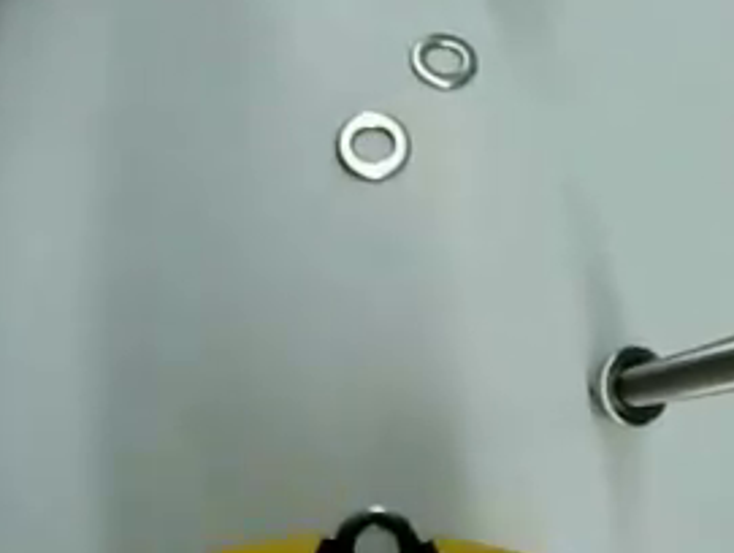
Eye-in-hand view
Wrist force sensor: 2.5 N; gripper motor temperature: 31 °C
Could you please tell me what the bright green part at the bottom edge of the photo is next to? The part at the bottom edge is actually yellow rather than green, and it is next to a black curved piece.
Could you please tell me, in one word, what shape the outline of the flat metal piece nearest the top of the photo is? Round
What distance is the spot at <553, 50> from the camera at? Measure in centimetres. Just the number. 16.0
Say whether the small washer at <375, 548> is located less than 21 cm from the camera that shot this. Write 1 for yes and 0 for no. 1
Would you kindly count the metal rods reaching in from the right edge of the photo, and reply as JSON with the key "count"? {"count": 1}
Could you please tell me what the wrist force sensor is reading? 2.5 N
